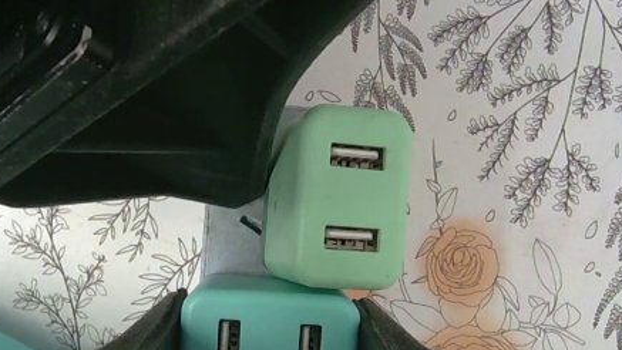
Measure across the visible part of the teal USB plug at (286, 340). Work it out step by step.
True span ≈ 3.9 cm
Opposite edges: (181, 336), (358, 344)
Span in pixels = √((358 - 181)² + (344 - 336)²) = 177 px
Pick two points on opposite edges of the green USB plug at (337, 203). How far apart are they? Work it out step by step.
True span ≈ 4.0 cm
Opposite edges: (328, 288), (348, 107)
Span in pixels = √((348 - 328)² + (288 - 107)²) = 182 px
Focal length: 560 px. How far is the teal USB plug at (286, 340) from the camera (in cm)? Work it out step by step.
Distance from the camera = focal length × true span / span in pixels = 560 × 3.9 / 177 = 12.3 cm
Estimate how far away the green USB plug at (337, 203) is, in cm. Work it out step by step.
Distance from the camera = focal length × true span / span in pixels = 560 × 4.0 / 182 = 12.3 cm
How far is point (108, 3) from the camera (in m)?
0.075
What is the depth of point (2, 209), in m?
0.193
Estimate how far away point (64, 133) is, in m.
0.088
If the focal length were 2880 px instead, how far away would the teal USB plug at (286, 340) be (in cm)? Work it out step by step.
Distance from the camera = focal length × true span / span in pixels = 2880 × 3.9 / 177 = 63.5 cm
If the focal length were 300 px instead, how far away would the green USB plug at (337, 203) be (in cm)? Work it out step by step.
Distance from the camera = focal length × true span / span in pixels = 300 × 4.0 / 182 = 6.6 cm
